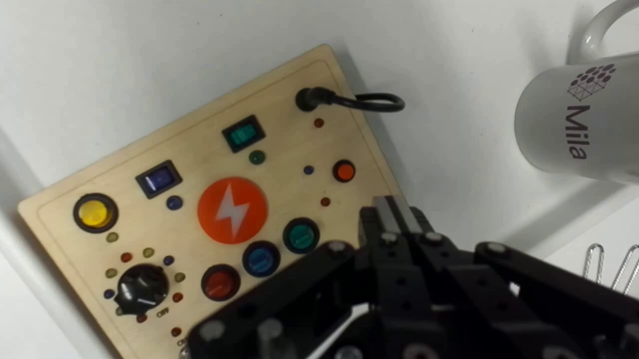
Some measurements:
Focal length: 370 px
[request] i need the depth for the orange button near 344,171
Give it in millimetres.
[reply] 218 millimetres
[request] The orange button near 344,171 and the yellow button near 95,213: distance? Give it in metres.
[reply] 0.140 metres
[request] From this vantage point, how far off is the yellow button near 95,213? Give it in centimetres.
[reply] 20.0 centimetres
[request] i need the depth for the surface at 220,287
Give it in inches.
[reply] 8.4 inches
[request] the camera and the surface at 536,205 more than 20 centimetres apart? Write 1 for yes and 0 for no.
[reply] 1
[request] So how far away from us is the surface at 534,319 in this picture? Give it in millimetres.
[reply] 85 millimetres
